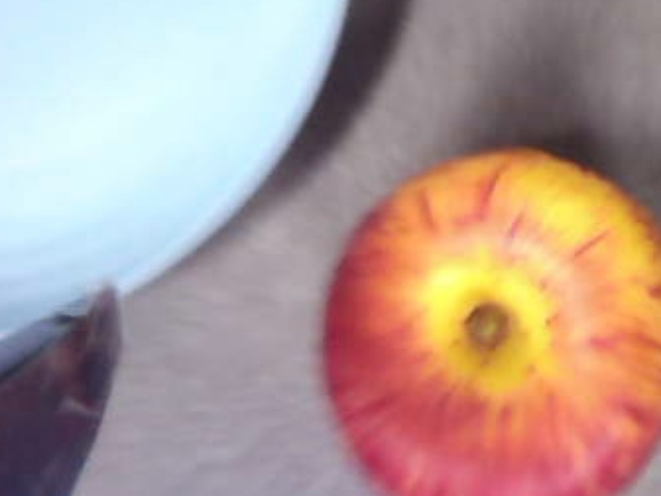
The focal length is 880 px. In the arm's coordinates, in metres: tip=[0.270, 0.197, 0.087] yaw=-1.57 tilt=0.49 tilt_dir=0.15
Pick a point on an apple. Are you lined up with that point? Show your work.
Apple: at (504, 331)
Where the gripper would land: (439, 303)
Offset right in the image ~ 0.011 m
Offset up in the image ~ -0.004 m
Image right, in the arm's axes = (cos(yaw), sin(yaw)) = (cos(-1.57), sin(-1.57)) = (0.001, -1.000)
Image up, in the arm's axes = (-sin(yaw), cos(yaw)) = (1.000, 0.001)
Move = offset right * image right + offset up * image up = 0.011 * (0.001, -1.000) + (-0.004) * (1.000, 0.001) = (-0.004, -0.011) m
Goal = tip + move = (0.270, 0.197) + (-0.004, -0.011) = (0.266, 0.186) m
Distance to move = sqrt((-0.004)**2 + (-0.011)**2) = 0.012 m
Lined up (within 0.02 m)? 0.012 < 0.02, so yes
